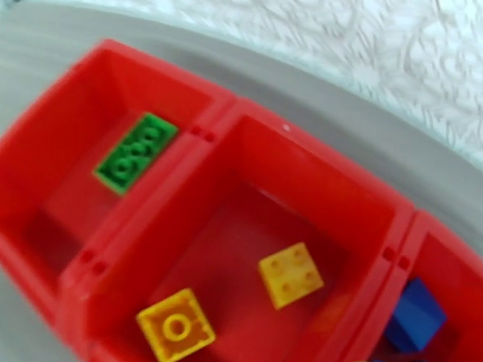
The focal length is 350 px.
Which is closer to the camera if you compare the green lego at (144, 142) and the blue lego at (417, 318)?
blue lego

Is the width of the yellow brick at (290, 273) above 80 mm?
No

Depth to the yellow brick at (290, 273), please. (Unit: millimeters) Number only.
209

